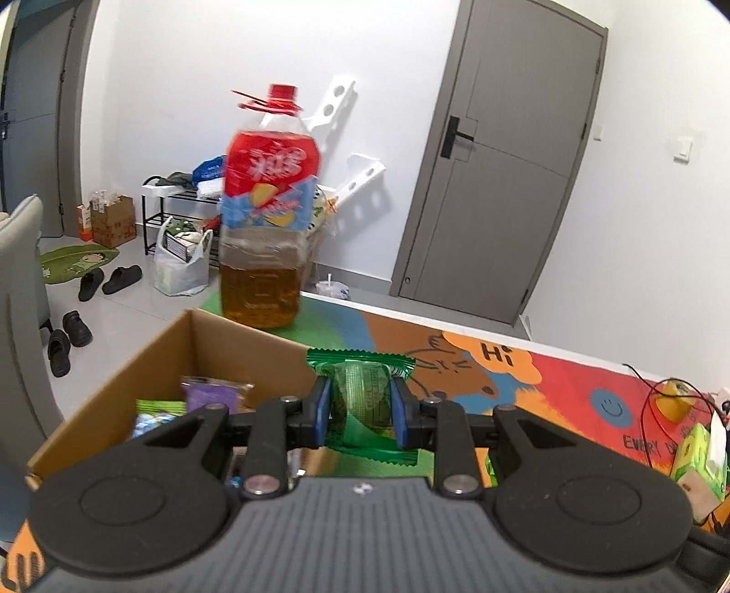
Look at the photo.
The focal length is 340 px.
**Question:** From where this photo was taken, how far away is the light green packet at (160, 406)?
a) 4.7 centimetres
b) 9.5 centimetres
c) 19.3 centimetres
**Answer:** c

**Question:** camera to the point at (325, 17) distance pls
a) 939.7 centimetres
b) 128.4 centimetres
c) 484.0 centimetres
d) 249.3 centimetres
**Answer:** b

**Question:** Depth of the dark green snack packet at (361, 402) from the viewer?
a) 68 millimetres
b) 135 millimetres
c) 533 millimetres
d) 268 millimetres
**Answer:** b

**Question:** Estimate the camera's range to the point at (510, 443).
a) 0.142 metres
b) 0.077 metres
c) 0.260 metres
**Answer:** b

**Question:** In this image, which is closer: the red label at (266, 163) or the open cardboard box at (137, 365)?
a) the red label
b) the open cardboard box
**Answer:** b

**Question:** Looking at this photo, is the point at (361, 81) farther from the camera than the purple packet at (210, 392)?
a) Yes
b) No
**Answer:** a

